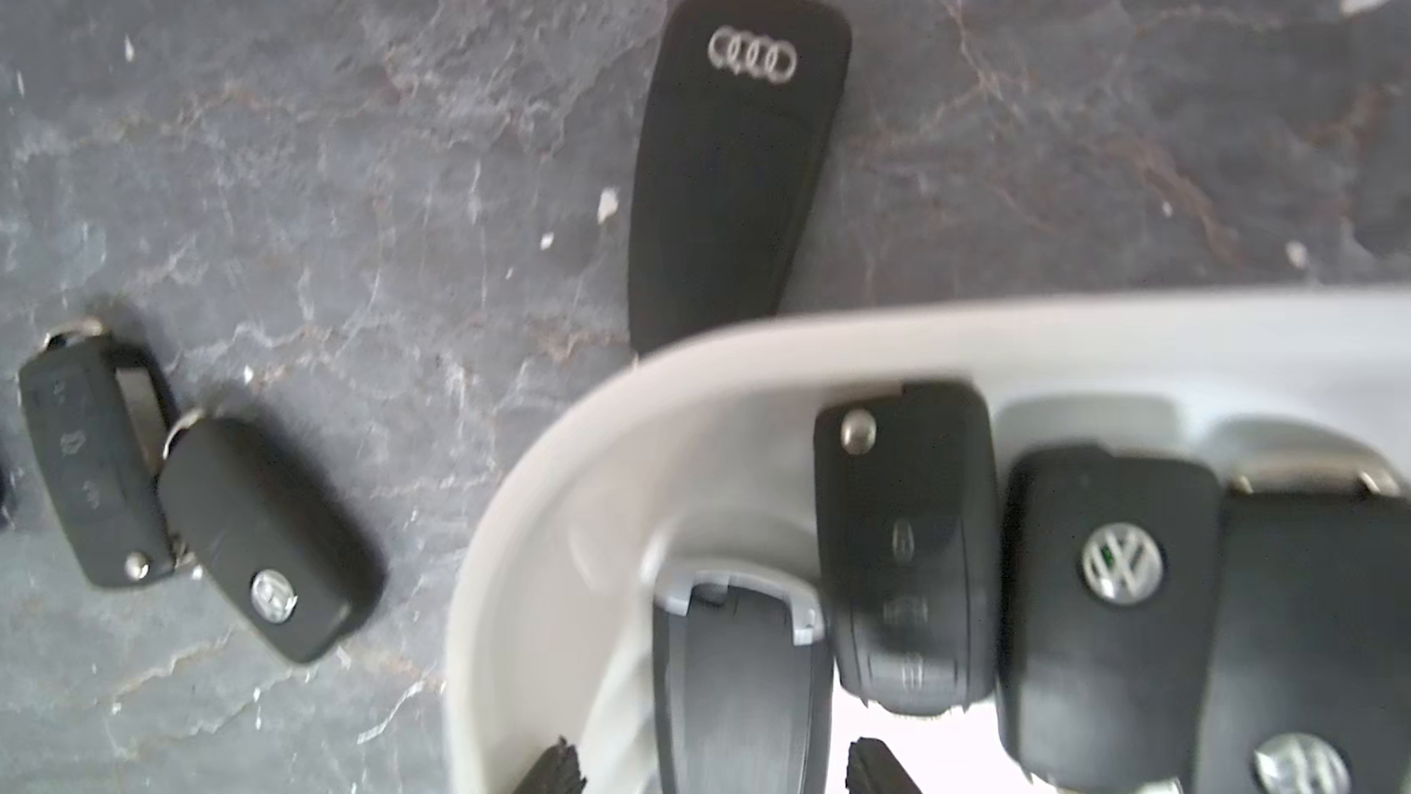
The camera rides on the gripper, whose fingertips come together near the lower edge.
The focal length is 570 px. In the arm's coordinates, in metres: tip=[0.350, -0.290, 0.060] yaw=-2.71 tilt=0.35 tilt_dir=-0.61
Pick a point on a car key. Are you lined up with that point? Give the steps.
Car key: pixel (736, 732)
Where the gripper would land: (734, 692)
Gap right in the picture ≈ 0.001 m
Gap up in the picture ≈ -0.009 m
Picture right, in the arm's axes = (cos(yaw), sin(yaw)) = (cos(-2.71), sin(-2.71)) = (-0.908, -0.418)
Picture up, in the arm's axes = (-sin(yaw), cos(yaw)) = (0.418, -0.908)
Move = gap right × picture right + gap up × picture up = 0.001 × (-0.908, -0.418) + (-0.009) × (0.418, -0.908) = (-0.005, 0.008) m
Target = tip + move = (0.350, -0.290) + (-0.005, 0.008) = (0.345, -0.282) m
Length of the move = √((-0.005)² + 0.008²) = 0.009 m
Lined up (within 0.02 m)? 0.009 < 0.02, so yes
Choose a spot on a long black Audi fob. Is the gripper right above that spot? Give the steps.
Long black Audi fob: pixel (736, 191)
Where the gripper would land: (734, 692)
Gap right in the picture ≈ 0.000 m
Gap up in the picture ≈ 0.093 m
Picture right, in the arm's axes = (cos(yaw), sin(yaw)) = (cos(-2.71), sin(-2.71)) = (-0.908, -0.418)
Picture up, in the arm's axes = (-sin(yaw), cos(yaw)) = (0.418, -0.908)
Move = gap right × picture right + gap up × picture up = 0.000 × (-0.908, -0.418) + 0.093 × (0.418, -0.908) = (0.039, -0.084) m
Target = tip + move = (0.350, -0.290) + (0.039, -0.084) = (0.389, -0.374) m
Length of the move = √(0.039² + (-0.084)²) = 0.093 m
Lined up (within 0.02 m)? 0.093 ≥ 0.02, so no
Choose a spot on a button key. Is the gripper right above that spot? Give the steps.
Button key: pixel (903, 546)
Where the gripper would land: (734, 692)
Gap right in the picture ≈ 0.033 m
Gap up in the picture ≈ 0.032 m
Picture right, in the arm's axes = (cos(yaw), sin(yaw)) = (cos(-2.71), sin(-2.71)) = (-0.908, -0.418)
Picture up, in the arm's axes = (-sin(yaw), cos(yaw)) = (0.418, -0.908)
Move = gap right × picture right + gap up × picture up = 0.033 × (-0.908, -0.418) + 0.032 × (0.418, -0.908) = (-0.017, -0.043) m
Target = tip + move = (0.350, -0.290) + (-0.017, -0.043) = (0.333, -0.333) m
Length of the move = √((-0.017)² + (-0.043)²) = 0.046 m
Lined up (within 0.02 m)? 0.046 ≥ 0.02, so no
